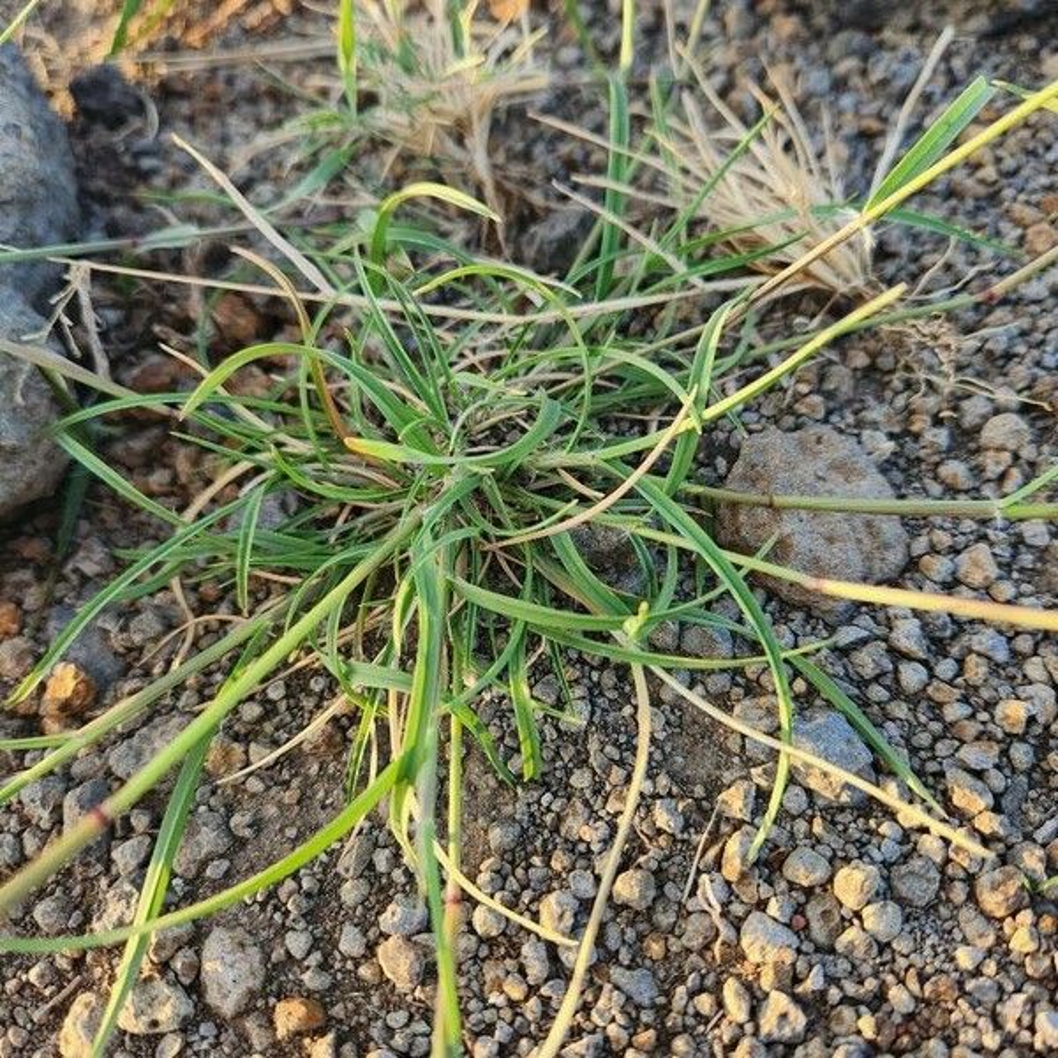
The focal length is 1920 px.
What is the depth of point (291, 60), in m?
0.582
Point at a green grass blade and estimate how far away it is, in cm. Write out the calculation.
Position in the image: (152, 889)
Edge pixels: (99, 1055), (205, 737)
Size in pixels = √((205 - 99)² + (1055 - 737)²) = 335 px
Real size ≈ 7.1 cm
Depth = focal length · real size / size in pixels = 1920 · 7.1 / 335 = 40.7 cm
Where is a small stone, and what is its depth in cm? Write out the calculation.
Position in the image: (231, 970)
Edge pixels: (230, 1018), (231, 928)
Size in pixels = √((231 - 230)² + (1018 - 928)²) = 90 px
Real size ≈ 2.0 cm
Depth = focal length · real size / size in pixels = 1920 · 2.0 / 90 = 42.7 cm
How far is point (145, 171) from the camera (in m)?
0.556
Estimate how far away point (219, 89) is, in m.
0.578
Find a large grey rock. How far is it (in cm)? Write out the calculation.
Position in the image: (812, 528)
Edge pixels: (741, 452), (893, 579)
Size in pixels = √((893 - 741)² + (579 - 452)²) = 198 px
Real size ≈ 4.7 cm
Depth = focal length · real size / size in pixels = 1920 · 4.7 / 198 = 45.6 cm
